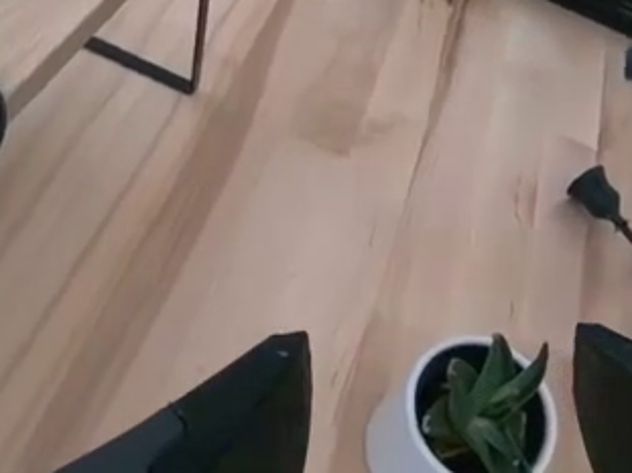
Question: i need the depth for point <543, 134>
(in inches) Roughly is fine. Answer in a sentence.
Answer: Along the camera's viewing axis, point <543, 134> is 20 inches out.

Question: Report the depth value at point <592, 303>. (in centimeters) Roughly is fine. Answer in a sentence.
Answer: Along the camera's viewing axis, point <592, 303> is 43 centimeters out.

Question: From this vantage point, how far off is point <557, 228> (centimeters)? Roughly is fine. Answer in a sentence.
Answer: The distance between the lens and point <557, 228> is 46 centimeters.

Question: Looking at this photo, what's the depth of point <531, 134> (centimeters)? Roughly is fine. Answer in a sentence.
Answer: From where the picture was taken, point <531, 134> is about 50 centimeters away.

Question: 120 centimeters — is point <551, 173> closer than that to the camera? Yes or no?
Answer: yes

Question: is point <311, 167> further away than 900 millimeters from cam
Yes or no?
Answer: no

